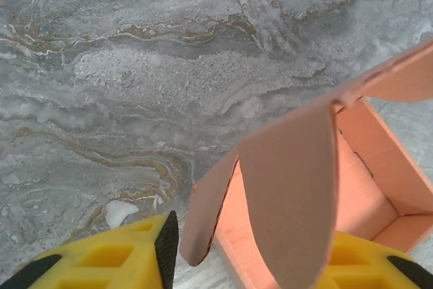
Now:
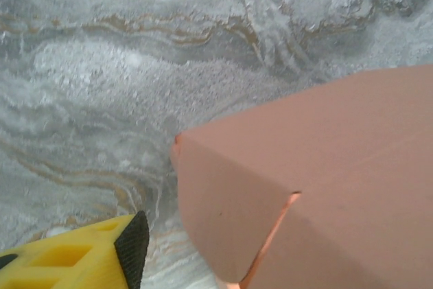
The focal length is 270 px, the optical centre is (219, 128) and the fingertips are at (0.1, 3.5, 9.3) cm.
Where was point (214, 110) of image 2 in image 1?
[228, 92]
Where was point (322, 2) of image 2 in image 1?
out of view
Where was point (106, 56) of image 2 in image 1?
[132, 59]
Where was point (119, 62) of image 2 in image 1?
[142, 63]
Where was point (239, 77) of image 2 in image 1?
[245, 64]
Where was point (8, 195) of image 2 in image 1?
[70, 179]
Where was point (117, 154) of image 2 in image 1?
[153, 137]
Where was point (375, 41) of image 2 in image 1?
[356, 20]
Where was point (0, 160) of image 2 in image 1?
[60, 152]
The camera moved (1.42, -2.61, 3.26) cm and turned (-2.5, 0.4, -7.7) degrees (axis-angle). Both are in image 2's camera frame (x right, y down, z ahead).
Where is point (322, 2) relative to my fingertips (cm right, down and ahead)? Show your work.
In image 1: out of view, so can't triangulate
Estimated depth ≈ 25.6 cm
Right of the camera ≈ 9.8 cm
Down from the camera ≈ -12.1 cm
From the fingertips = (right, down, depth) − fingertips = (9.8, -12.1, 25.6) − (0.1, 3.5, 9.3) = (9.7, -15.6, 16.3) cm
If I closed now, would that point be between the fingertips? no
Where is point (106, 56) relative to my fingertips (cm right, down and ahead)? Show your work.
In image 1: (132, 59)
Lens distortion: small
With the camera's turn undone = (132, 59) rotated by (2.5, -0.4, 7.7) degrees = (140, 35)
Shift in x = 140 − 106 = 34 px
Pixels from centre = 140 − 219 = -79 px
Depth = (focal length × move right − pixels from centre × move ahead) ÷ shift = (270 × 1.42 − (-79) × 3.26) ÷ 34 = (383.4 − (-257.54)) ÷ 34 = 640.94 ÷ 34 = 18.9 cm
Right of the camera = (x − centre x) × depth ÷ focal length = (106 − 219) × 18.9 ÷ 270 = -7.9 cm
Down from the camera = (y − centre y) × depth ÷ focal length = (56 − 128) × 18.9 ÷ 270 = -5.0 cm
From the fingertips = (right, down, depth) − fingertips = (-7.9, -5.0, 18.9) − (0.1, 3.5, 9.3) = (-8.0, -8.5, 9.6) cm
If I closed now, would that point be between the fingertips? no
